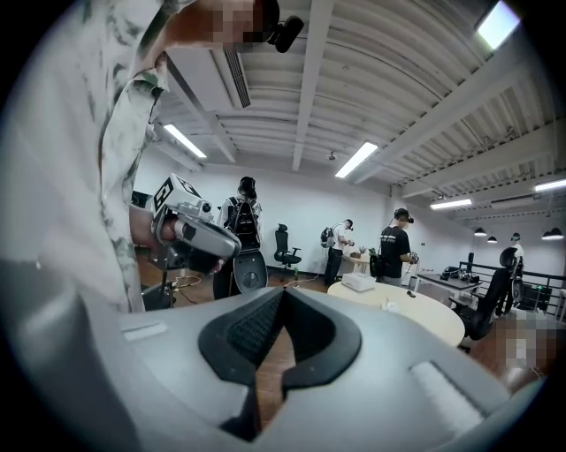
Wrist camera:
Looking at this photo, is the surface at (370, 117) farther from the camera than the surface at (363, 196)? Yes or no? No.
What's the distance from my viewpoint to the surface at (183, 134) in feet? 5.6 ft.
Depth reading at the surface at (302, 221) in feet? 11.1 ft.
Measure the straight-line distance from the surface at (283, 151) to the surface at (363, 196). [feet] 8.1 ft.
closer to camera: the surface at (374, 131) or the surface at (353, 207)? The surface at (374, 131).
